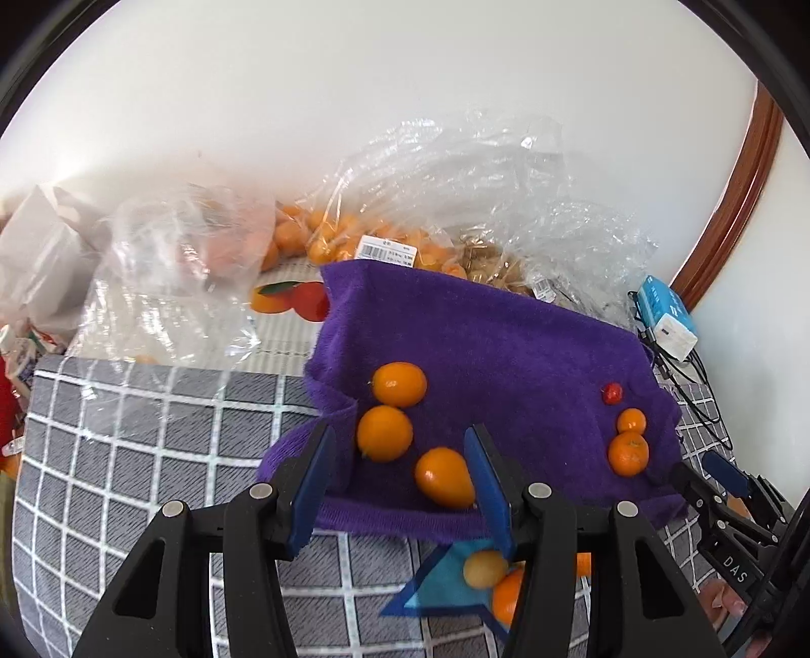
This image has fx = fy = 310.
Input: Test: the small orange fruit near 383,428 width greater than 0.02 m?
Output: yes
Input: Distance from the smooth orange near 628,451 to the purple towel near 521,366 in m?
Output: 0.127
